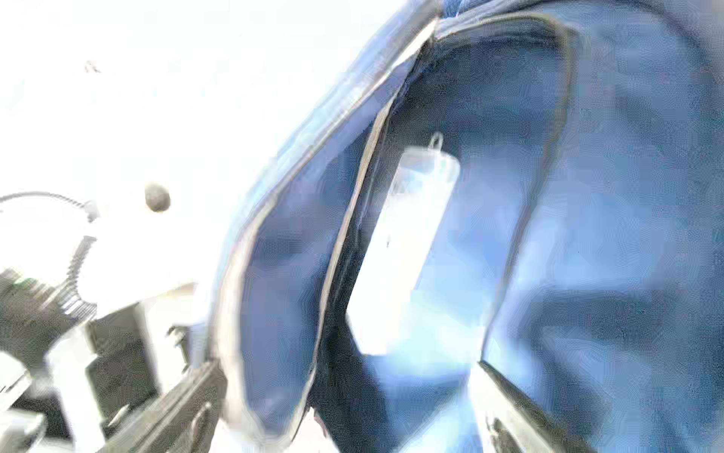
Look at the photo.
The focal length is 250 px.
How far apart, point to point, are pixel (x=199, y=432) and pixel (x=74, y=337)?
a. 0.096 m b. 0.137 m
a.
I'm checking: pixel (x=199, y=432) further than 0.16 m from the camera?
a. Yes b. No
b.
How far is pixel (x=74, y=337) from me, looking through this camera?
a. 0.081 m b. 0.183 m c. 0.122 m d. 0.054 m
c.
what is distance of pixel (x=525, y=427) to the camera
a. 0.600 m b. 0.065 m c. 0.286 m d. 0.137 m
b.
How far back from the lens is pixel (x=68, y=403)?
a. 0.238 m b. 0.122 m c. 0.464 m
b.
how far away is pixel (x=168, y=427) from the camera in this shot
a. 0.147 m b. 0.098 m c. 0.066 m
c.
